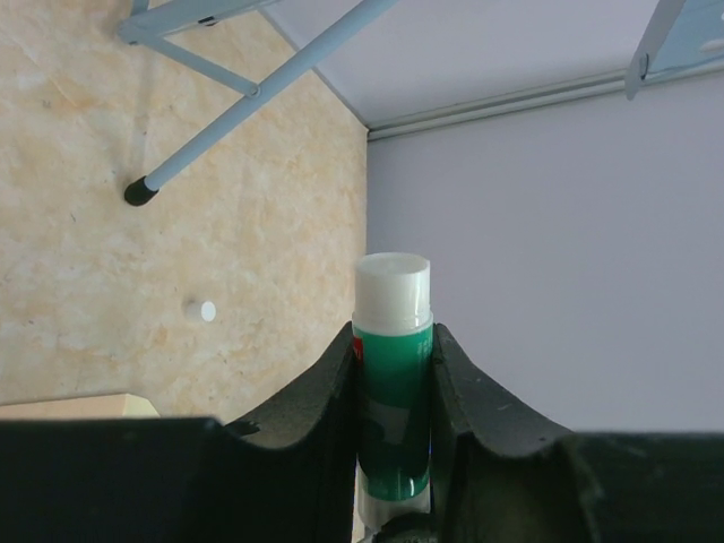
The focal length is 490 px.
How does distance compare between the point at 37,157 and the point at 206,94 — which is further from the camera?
the point at 206,94

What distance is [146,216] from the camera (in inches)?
17.79

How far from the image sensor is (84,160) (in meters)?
0.40

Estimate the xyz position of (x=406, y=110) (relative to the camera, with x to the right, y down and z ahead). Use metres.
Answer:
(0.086, -0.305, 0.921)

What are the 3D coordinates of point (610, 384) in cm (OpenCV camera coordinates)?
(37.7, 17.1, 71.4)

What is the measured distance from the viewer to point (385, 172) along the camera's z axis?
3.158 ft

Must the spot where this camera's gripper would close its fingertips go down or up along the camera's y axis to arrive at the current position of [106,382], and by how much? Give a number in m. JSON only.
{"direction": "down", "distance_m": 0.070}

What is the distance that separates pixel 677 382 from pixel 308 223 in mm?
582

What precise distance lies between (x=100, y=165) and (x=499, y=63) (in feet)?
2.06

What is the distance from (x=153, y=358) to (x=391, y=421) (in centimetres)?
37.9

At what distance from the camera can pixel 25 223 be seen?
0.36m

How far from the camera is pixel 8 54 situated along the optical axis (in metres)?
0.36

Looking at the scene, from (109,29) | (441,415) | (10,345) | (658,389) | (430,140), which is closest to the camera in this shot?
(441,415)

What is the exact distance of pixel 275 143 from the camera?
0.65 meters

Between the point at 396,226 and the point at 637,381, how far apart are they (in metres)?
0.48

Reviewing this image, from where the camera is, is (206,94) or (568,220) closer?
(206,94)

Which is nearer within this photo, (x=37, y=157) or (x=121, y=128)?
(x=37, y=157)

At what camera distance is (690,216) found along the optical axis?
0.71 m

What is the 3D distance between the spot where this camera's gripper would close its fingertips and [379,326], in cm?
3.8

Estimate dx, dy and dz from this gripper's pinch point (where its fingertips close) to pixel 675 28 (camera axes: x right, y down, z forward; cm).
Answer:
(19.8, -18.1, 15.9)

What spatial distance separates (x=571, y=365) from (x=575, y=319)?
0.07 meters

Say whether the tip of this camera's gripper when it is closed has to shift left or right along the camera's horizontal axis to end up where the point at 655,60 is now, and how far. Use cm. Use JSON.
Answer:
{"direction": "right", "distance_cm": 20.1}

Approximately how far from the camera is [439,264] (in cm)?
87.3

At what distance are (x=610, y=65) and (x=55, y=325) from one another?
0.85m

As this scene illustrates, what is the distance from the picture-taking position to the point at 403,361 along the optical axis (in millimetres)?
113

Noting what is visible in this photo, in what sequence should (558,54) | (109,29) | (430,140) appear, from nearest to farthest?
(109,29)
(558,54)
(430,140)

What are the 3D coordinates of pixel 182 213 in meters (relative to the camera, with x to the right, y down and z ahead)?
(-0.175, -0.057, 0.491)
